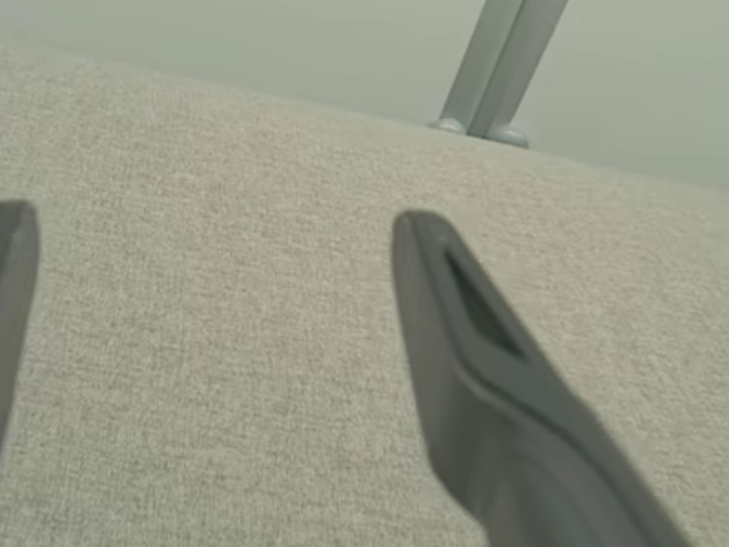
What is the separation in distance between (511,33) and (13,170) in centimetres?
51.1

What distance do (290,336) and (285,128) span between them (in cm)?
14.2

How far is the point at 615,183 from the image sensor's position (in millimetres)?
449

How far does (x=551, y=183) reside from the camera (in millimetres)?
427

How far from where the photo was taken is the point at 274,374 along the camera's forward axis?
0.269 metres

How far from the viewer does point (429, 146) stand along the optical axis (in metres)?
0.423

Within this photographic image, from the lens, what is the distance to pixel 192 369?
0.259 meters

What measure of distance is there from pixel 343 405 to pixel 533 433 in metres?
0.186

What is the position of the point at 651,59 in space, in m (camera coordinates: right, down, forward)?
(0.230, -0.176, 0.771)

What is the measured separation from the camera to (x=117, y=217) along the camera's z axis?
0.996 ft

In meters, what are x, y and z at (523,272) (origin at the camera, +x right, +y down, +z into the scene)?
(0.058, -0.001, 0.356)

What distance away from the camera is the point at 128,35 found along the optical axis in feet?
2.194

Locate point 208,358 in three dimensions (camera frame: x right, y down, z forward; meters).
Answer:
(-0.046, 0.025, 0.264)

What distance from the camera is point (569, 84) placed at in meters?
0.774

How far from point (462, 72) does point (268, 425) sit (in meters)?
0.545

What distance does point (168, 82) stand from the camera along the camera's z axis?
402 mm
